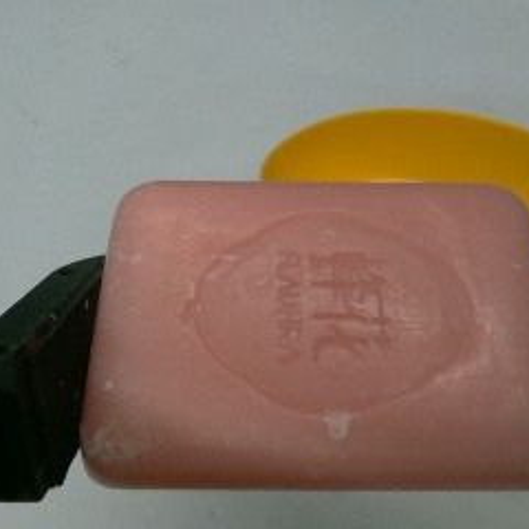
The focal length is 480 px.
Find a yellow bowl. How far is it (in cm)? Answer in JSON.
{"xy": [389, 144], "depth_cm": 19.6}
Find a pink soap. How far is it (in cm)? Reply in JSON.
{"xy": [327, 349], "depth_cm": 7.1}
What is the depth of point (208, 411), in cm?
6.8
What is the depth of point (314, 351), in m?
0.07
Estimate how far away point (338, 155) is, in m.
0.20
